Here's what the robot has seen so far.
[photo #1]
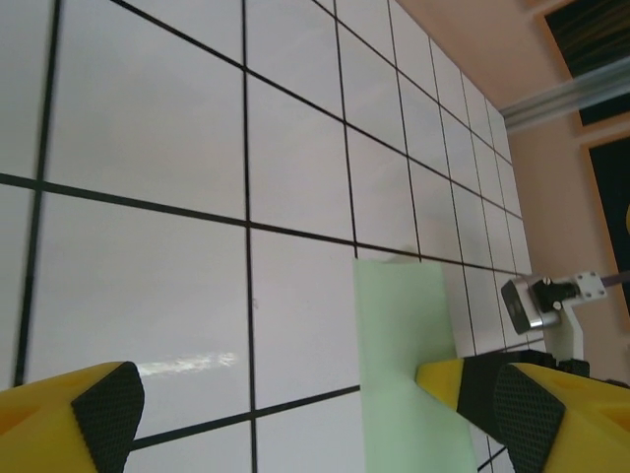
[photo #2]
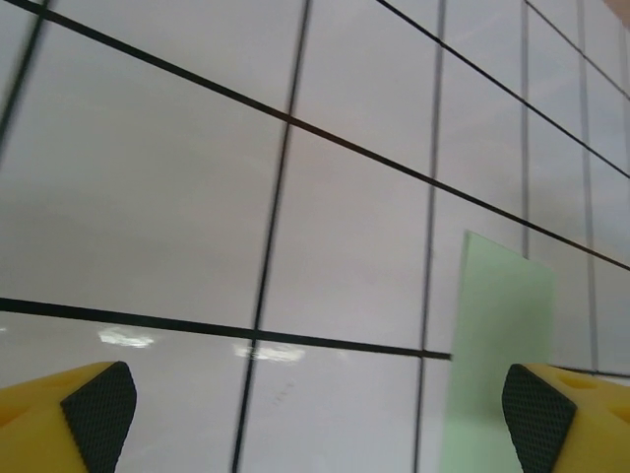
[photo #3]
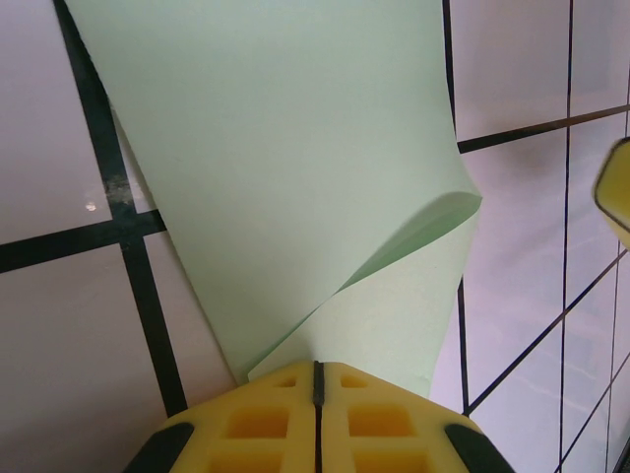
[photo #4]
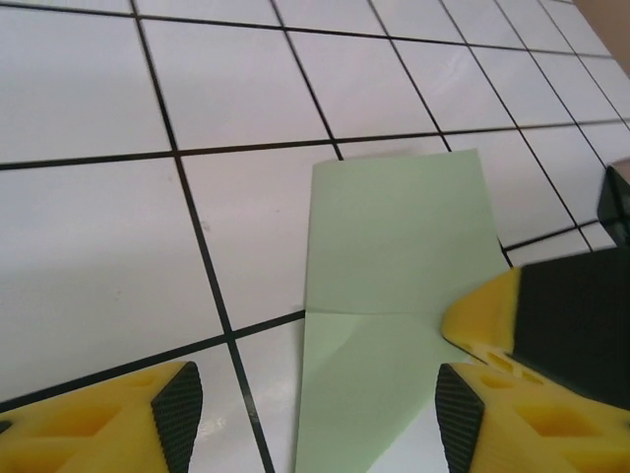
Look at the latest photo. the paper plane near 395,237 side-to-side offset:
0.05 metres right
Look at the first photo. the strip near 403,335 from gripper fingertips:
0.24 metres
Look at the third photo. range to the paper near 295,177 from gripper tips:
0.05 metres
